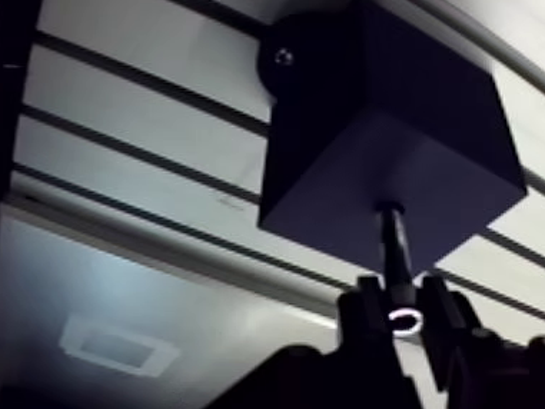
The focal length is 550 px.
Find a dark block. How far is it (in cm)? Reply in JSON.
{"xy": [391, 132], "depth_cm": 17.0}
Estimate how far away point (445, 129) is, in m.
0.179
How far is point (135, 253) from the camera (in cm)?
34.2
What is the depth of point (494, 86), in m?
0.224
